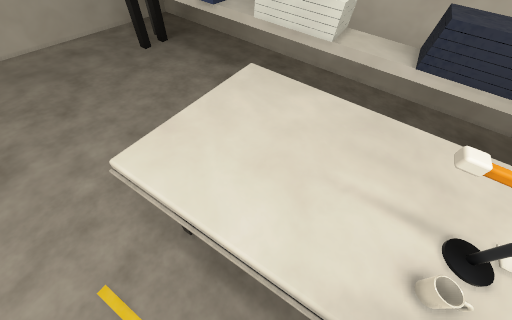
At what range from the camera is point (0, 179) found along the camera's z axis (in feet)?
4.826

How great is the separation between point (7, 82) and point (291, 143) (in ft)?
10.203

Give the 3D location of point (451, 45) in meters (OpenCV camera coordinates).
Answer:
(1.169, -0.684, 1.225)

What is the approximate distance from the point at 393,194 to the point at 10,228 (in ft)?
6.952

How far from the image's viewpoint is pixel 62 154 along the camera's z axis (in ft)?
5.403

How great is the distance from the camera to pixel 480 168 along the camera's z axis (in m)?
0.410

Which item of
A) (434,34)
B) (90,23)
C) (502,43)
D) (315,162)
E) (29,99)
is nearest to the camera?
(315,162)

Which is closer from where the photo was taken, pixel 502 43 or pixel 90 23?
pixel 502 43

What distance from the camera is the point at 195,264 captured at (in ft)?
4.076

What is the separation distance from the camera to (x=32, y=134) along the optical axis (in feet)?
5.725

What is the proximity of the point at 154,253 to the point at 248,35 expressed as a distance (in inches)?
125.73

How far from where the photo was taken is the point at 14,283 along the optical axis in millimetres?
1111

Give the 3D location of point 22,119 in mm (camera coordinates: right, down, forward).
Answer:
(-2095, -363, 1839)

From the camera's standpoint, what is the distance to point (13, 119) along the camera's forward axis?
1.830m

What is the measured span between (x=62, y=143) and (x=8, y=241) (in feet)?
2.630

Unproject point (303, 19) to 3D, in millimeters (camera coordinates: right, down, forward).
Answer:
(360, -1065, 1554)

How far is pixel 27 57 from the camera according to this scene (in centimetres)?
244.9

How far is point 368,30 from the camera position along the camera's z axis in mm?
2354

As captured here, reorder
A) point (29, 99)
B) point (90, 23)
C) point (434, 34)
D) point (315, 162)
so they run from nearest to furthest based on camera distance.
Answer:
1. point (315, 162)
2. point (434, 34)
3. point (29, 99)
4. point (90, 23)

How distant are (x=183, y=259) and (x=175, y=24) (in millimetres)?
3700

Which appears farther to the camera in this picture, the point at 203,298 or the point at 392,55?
the point at 392,55

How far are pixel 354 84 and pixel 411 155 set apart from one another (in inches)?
85.85
